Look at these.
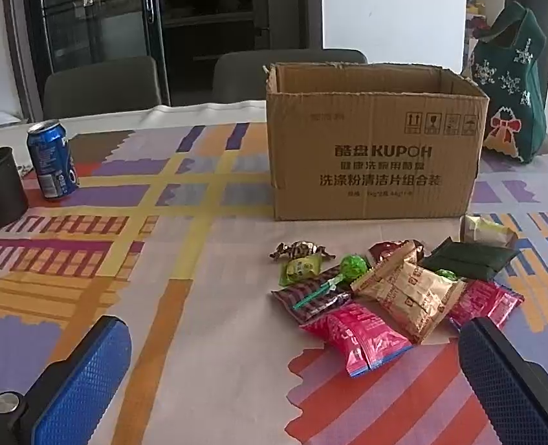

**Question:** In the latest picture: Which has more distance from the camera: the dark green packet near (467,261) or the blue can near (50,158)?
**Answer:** the blue can

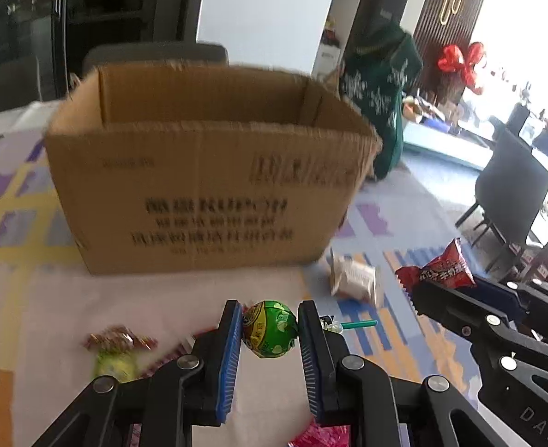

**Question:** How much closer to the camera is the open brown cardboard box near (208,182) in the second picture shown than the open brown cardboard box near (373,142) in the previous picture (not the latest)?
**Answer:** 0.209 meters

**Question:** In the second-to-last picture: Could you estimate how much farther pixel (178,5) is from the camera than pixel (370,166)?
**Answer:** 2.978 meters

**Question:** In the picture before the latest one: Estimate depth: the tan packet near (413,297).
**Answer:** 0.302 meters

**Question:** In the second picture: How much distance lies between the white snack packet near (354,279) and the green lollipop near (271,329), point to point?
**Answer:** 0.166 meters

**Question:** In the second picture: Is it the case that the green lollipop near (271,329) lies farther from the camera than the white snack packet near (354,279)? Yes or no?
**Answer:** no

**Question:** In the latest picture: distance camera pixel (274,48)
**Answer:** 1.215 meters

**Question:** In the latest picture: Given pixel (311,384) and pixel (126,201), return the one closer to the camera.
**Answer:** pixel (311,384)

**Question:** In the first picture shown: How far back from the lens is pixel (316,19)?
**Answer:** 1.432 meters

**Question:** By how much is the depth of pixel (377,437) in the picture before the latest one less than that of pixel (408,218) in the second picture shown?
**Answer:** 0.164 meters

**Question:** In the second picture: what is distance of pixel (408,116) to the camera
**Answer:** 2.054 meters

